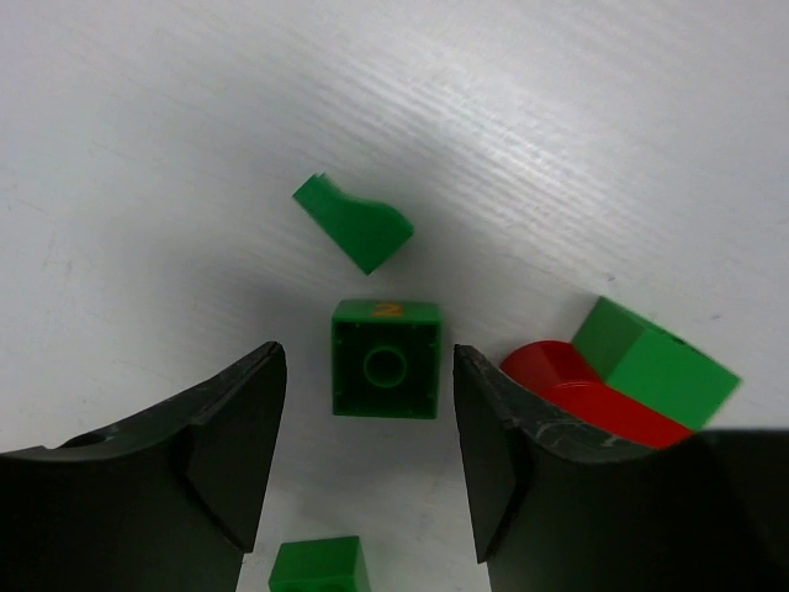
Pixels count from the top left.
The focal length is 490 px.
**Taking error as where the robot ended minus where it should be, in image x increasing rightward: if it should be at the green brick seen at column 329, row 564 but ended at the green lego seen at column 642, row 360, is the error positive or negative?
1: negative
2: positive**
2

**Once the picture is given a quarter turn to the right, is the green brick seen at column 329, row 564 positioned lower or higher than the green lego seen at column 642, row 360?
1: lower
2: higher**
2

